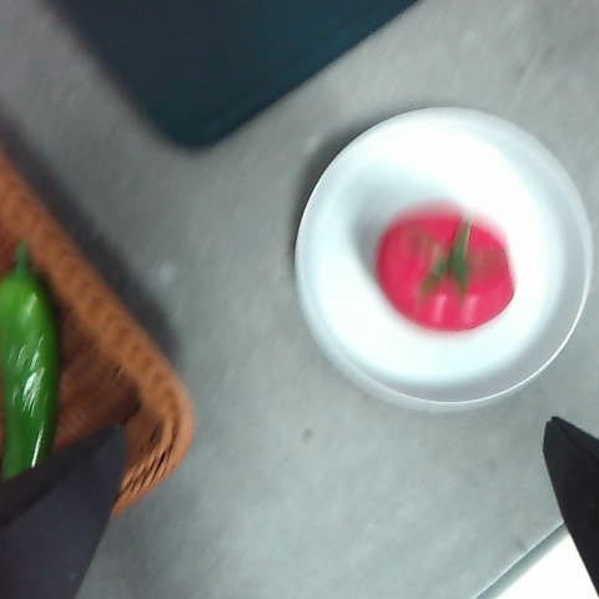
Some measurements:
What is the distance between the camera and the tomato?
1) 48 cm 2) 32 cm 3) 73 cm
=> 2) 32 cm
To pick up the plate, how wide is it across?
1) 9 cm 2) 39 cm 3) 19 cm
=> 3) 19 cm
